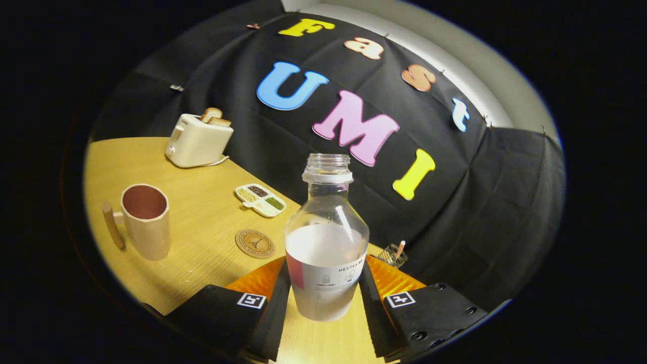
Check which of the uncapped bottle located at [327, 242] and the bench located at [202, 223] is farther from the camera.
the bench
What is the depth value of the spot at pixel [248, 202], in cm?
40.3 cm
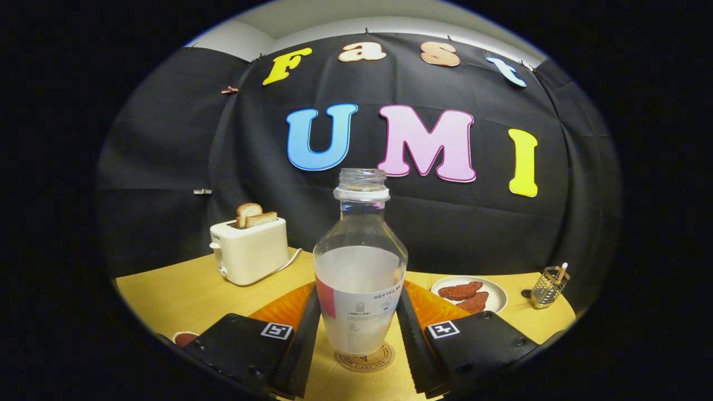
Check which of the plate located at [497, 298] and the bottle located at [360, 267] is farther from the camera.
the plate
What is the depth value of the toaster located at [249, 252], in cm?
36.4 cm
